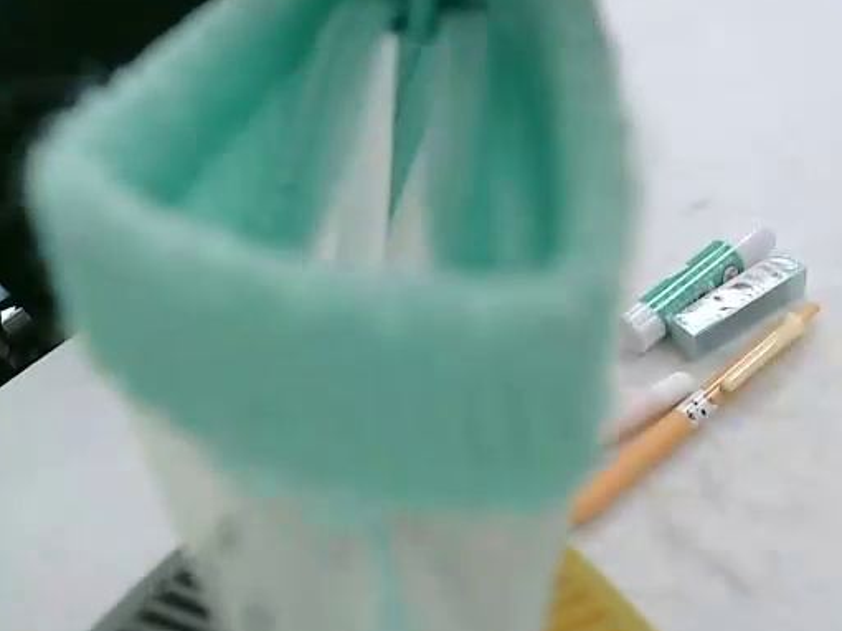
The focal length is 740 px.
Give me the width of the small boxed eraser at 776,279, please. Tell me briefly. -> Looks like 0.8 in.
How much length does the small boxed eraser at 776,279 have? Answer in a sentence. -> I make the small boxed eraser at 776,279 about 2.5 in.
